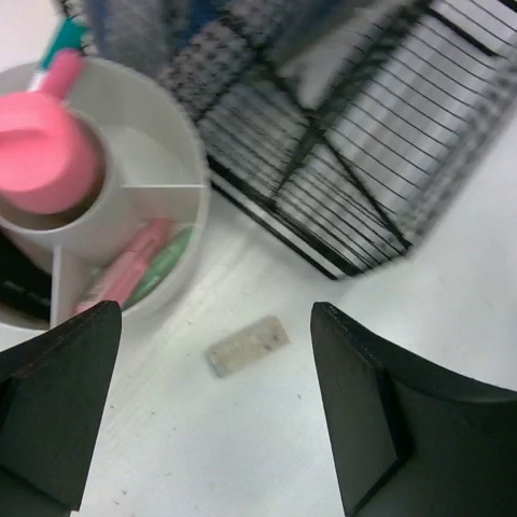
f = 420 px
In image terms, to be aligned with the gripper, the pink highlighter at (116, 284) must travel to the right.
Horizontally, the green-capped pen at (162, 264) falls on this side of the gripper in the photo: left
